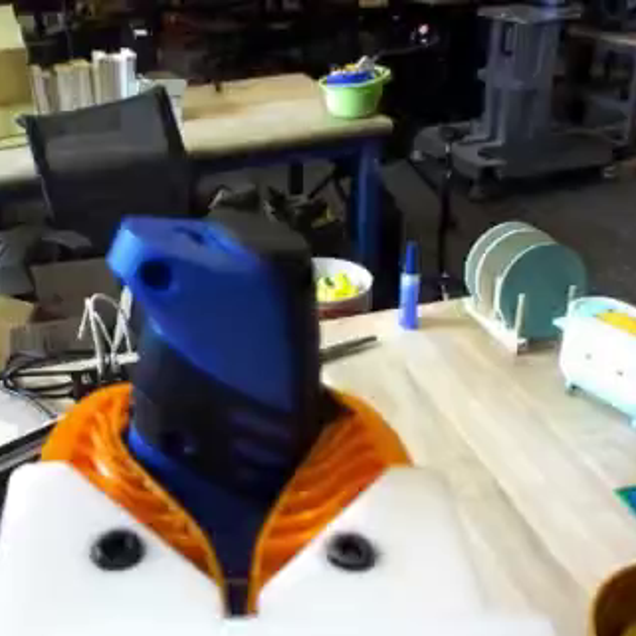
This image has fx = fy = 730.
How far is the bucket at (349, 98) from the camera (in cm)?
207.5
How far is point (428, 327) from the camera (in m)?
0.861
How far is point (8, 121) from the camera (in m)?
1.994
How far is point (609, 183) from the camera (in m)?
3.276
